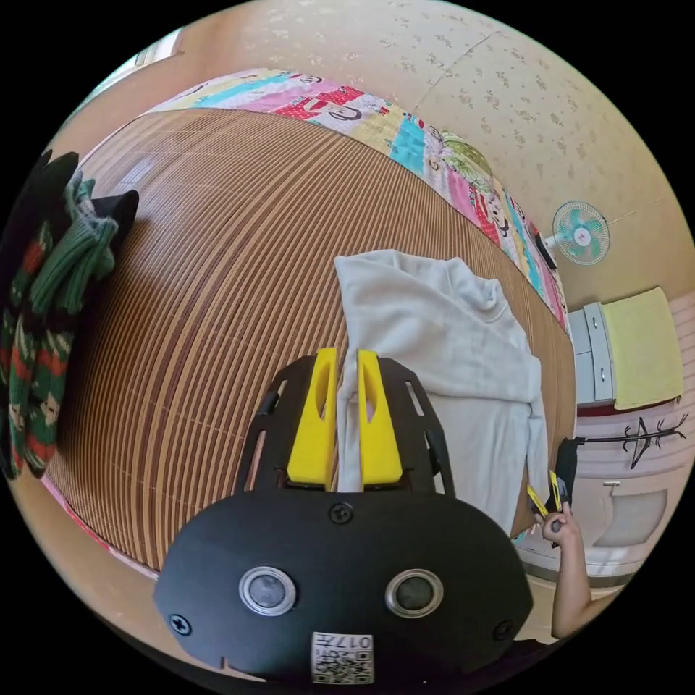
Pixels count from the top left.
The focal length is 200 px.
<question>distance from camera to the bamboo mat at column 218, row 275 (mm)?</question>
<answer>195 mm or so.</answer>
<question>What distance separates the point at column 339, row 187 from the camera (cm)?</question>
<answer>It's roughly 28.4 cm from the lens.</answer>
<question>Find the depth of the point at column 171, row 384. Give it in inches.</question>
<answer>It's roughly 6.3 in from the lens.</answer>
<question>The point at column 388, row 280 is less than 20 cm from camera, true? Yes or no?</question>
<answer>No</answer>
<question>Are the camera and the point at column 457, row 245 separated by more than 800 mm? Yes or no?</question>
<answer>No</answer>
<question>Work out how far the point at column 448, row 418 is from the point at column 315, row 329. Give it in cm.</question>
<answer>Approximately 23.9 cm.</answer>
